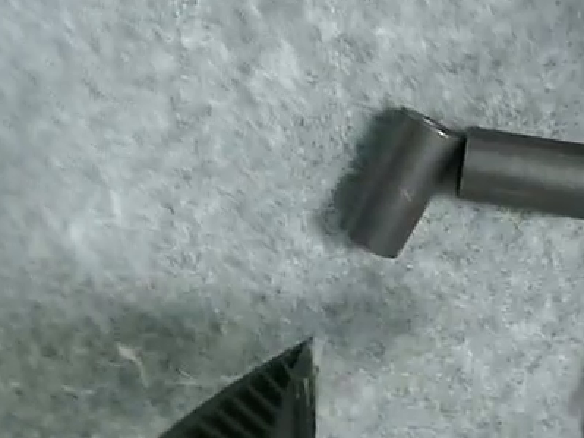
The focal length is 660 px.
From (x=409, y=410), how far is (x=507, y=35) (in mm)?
105

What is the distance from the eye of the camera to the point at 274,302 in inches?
7.39

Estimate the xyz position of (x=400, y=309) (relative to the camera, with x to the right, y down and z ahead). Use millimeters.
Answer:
(30, 25, 180)

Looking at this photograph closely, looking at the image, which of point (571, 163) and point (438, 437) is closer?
point (571, 163)

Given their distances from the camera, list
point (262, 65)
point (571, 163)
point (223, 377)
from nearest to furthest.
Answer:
point (571, 163) < point (262, 65) < point (223, 377)

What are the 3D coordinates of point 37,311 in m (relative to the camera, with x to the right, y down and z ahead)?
(-0.076, 0.028, 0.206)

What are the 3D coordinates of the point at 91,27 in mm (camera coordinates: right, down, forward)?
(-51, -49, 179)

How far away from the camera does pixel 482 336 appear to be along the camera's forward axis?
0.18 metres

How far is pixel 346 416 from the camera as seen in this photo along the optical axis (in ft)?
0.63

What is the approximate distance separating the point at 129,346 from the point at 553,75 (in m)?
0.14

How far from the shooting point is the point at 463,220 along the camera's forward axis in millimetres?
169

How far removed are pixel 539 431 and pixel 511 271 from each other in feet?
0.16

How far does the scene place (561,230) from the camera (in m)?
0.16

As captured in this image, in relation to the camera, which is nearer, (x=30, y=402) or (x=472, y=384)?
(x=472, y=384)

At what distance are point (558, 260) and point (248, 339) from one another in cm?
9.0

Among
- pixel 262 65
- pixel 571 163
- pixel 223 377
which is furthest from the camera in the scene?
pixel 223 377

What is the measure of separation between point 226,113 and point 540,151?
0.263ft

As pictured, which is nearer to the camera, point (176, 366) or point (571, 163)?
point (571, 163)

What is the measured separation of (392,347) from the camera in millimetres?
183

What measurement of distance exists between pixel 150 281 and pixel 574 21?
0.13 m

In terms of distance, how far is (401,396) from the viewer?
18.6 centimetres

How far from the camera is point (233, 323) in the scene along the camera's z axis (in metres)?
0.19

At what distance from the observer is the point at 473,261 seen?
17.2 centimetres
